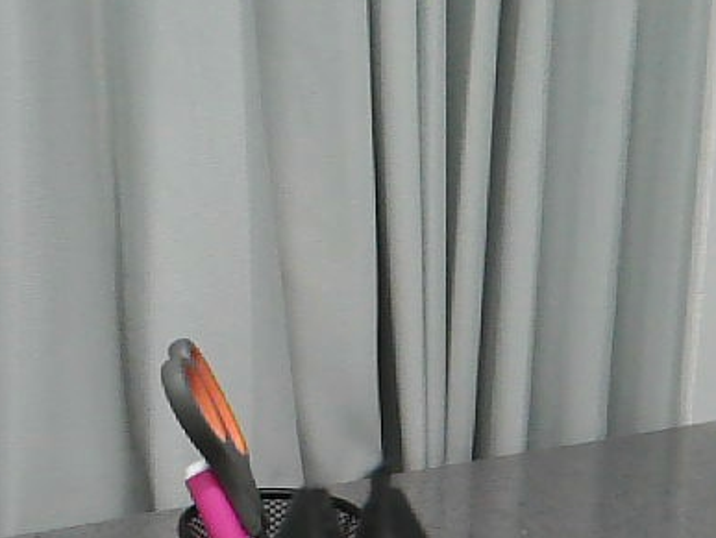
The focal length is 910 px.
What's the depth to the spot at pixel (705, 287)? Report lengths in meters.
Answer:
1.012 m.
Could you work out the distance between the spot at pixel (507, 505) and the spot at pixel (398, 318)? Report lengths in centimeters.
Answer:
17.7 cm.
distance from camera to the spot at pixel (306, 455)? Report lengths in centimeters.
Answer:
73.3 cm.
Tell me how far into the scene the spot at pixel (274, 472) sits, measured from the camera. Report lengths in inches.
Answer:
27.9 in.
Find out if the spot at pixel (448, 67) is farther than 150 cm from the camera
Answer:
No.
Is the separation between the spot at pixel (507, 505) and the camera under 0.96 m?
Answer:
Yes.
